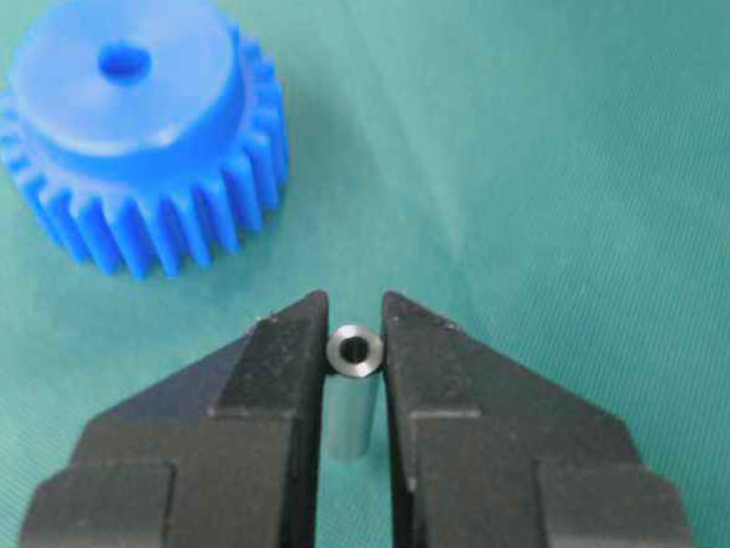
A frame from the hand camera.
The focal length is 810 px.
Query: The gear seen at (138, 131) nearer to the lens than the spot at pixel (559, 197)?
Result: yes
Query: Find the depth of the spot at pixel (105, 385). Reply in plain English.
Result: From where the picture was taken, the spot at pixel (105, 385) is about 0.216 m away.
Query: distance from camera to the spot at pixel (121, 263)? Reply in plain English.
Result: The spot at pixel (121, 263) has a depth from the camera of 0.236 m.
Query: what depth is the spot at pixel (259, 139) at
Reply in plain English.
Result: The spot at pixel (259, 139) sits 0.221 m from the camera.
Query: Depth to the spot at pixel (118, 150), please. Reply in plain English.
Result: The distance between the lens and the spot at pixel (118, 150) is 0.202 m.
